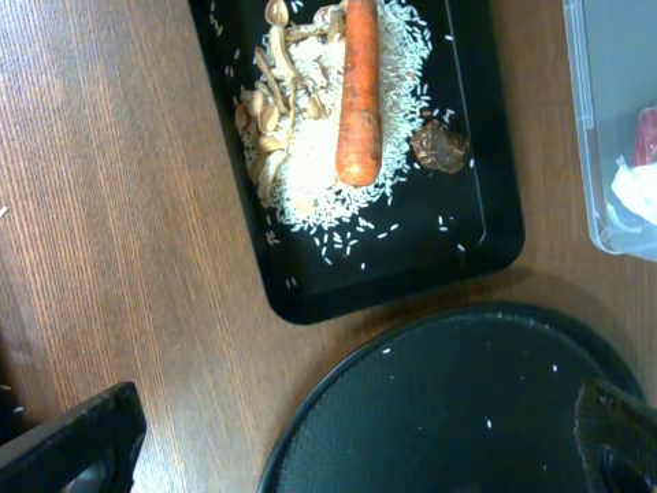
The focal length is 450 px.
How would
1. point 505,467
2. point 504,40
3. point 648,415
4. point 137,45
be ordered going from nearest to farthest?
point 648,415
point 137,45
point 504,40
point 505,467

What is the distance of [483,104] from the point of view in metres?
0.318

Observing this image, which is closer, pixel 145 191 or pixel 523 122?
pixel 145 191

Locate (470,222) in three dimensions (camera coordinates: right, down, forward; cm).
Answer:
(11.1, -1.9, 34.0)

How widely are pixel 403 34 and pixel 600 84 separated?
16.0 cm

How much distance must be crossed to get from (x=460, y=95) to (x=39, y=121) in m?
0.282

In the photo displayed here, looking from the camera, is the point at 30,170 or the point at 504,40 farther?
the point at 504,40

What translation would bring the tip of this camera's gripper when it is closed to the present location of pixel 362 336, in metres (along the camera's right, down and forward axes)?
(0.020, 0.035, 0.248)

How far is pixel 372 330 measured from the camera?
1.127ft

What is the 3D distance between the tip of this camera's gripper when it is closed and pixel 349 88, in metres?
0.227

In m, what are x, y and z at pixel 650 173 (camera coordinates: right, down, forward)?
(0.240, -0.055, 0.310)

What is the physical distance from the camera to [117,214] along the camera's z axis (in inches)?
11.94

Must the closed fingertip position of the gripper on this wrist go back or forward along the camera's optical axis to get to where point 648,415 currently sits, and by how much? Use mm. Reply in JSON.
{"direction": "back", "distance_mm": 25}

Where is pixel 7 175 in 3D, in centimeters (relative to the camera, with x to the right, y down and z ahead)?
(-19.9, -4.4, 29.1)

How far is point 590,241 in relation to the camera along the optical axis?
0.363 metres

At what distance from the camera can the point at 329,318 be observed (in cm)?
31.6

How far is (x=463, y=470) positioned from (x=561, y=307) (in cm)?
16.4

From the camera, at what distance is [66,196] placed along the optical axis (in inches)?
11.70

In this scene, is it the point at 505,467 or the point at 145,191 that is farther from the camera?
the point at 505,467

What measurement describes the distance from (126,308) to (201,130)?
131 mm

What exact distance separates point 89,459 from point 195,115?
25.7 cm

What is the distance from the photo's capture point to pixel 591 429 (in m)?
0.085

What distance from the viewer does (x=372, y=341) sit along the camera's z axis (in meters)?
0.333

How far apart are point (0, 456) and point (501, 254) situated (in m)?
0.320

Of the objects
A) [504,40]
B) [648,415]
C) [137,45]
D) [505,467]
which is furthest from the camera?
[505,467]

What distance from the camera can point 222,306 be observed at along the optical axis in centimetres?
32.2

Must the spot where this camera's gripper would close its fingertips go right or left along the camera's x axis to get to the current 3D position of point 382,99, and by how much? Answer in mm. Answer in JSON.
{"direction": "right", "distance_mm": 32}
